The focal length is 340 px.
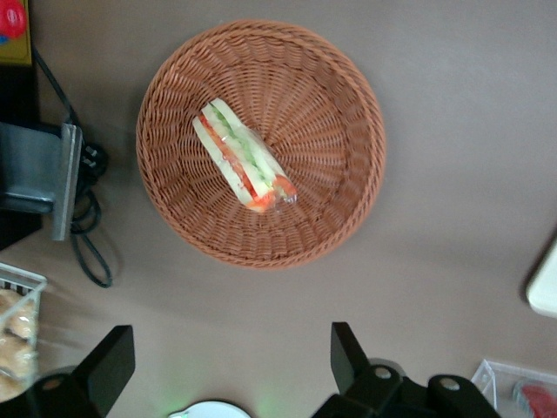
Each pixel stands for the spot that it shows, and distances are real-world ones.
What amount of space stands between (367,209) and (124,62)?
0.347 meters

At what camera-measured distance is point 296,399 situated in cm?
60.5

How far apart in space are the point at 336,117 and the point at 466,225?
0.236 meters

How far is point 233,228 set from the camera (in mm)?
471

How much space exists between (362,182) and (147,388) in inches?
21.42

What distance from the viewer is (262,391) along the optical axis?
1.981ft

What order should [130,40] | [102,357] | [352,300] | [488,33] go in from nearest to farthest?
1. [102,357]
2. [488,33]
3. [130,40]
4. [352,300]

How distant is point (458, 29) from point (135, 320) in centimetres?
61.7

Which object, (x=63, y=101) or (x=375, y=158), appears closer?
(x=375, y=158)

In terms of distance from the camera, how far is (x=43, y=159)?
40.7 cm

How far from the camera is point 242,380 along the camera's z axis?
0.597 metres

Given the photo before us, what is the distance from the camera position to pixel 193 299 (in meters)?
0.540

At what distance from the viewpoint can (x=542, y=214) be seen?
1.476ft

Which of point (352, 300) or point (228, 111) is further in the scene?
point (352, 300)

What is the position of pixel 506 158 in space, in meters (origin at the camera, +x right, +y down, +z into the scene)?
(0.286, -0.070, 0.425)

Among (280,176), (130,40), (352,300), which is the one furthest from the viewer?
(352,300)

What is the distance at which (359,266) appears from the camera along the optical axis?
1.630ft

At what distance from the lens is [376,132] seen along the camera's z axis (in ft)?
1.229

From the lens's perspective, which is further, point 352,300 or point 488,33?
point 352,300

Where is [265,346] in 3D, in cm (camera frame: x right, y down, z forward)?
(-2.5, 22.2, 56.5)

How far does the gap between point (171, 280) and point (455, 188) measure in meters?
0.435

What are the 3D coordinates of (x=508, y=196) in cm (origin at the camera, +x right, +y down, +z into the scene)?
(30.1, -2.3, 44.3)

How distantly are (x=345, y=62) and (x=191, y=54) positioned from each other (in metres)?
0.166
